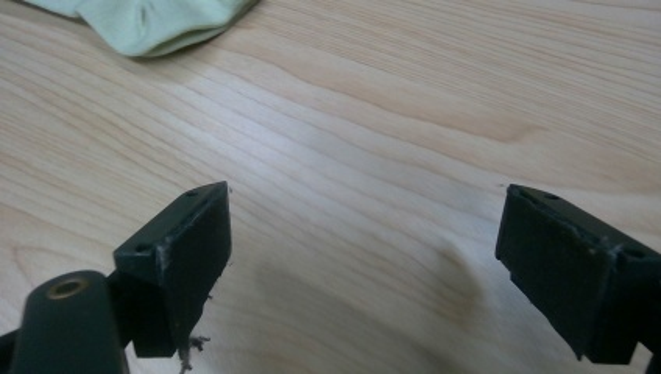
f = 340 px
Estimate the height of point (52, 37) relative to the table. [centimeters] It's 0.0cm up.
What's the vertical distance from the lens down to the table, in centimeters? It's 11.6cm up.
